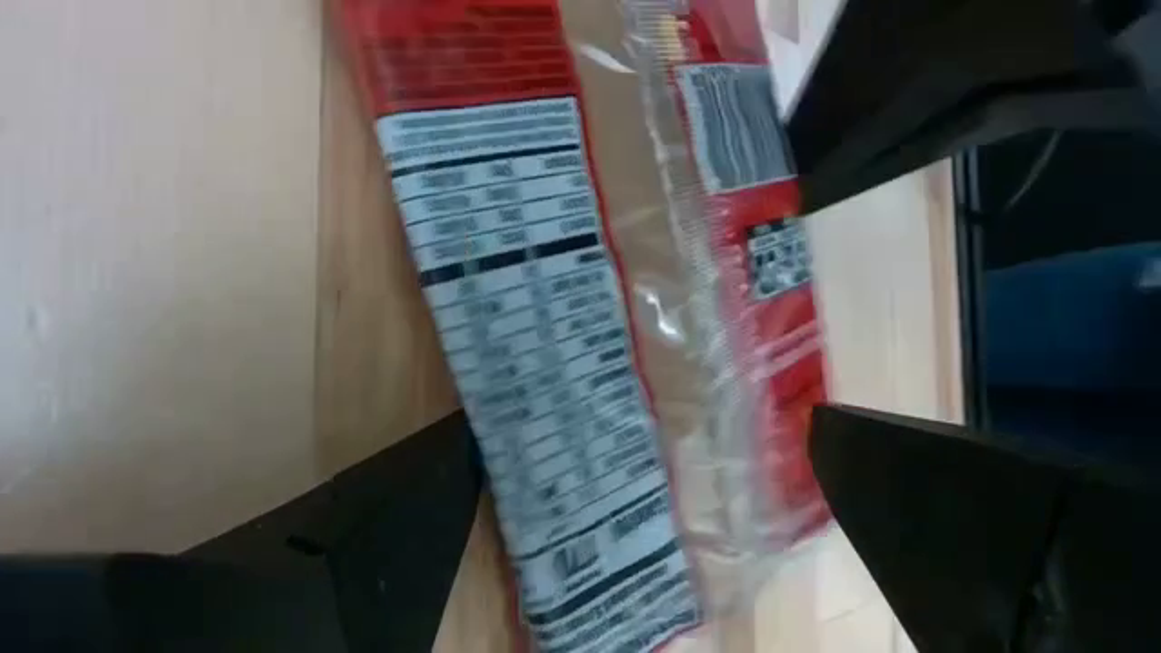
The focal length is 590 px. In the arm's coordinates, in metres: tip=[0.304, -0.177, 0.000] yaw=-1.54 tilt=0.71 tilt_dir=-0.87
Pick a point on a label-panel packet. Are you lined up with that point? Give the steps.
Label-panel packet: pixel (526, 345)
Going straight down, the gripper lands at: (639, 434)
Error right in the picture ≈ -0.026 m
Error up in the picture ≈ 0.016 m
Picture right, in the arm's axes = (cos(yaw), sin(yaw)) = (cos(-1.54), sin(-1.54)) = (0.031, -1.000)
Picture up, in the arm's axes = (-sin(yaw), cos(yaw)) = (1.000, 0.031)
Move = error right × picture right + error up × picture up = -0.026 × (0.031, -1.000) + 0.016 × (1.000, 0.031) = (0.015, 0.026) m
New position = tip + move = (0.304, -0.177) + (0.015, 0.026) = (0.319, -0.151) m
Distance to move = √(0.015² + 0.026²) = 0.030 m
Lined up (within 0.02 m)? 0.030 ≥ 0.02, so no
